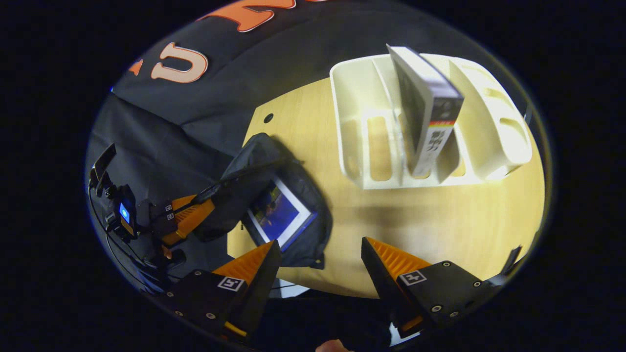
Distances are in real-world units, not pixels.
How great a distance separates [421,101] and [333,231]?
0.320 metres

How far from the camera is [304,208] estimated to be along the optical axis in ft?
1.108

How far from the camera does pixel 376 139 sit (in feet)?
1.072

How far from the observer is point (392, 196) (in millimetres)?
277

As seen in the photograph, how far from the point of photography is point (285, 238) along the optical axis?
347mm

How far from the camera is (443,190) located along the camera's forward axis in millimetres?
220

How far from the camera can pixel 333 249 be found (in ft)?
1.056

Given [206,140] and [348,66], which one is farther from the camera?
[206,140]

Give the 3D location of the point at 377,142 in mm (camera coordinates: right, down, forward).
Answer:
(142, -96, 324)

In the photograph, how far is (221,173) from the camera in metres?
0.815

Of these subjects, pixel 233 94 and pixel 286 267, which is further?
pixel 233 94

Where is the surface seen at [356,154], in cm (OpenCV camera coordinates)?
(8.3, -5.8, 29.7)

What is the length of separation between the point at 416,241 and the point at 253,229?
1.377ft

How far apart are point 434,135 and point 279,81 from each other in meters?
0.602

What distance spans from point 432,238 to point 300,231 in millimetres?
280

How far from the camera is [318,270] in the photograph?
1.082ft
